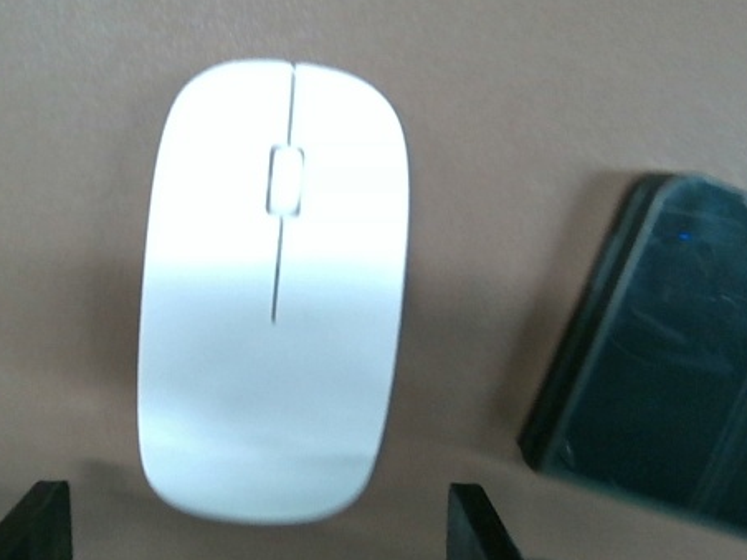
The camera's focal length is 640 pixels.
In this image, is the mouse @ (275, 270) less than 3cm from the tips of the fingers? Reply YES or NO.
NO
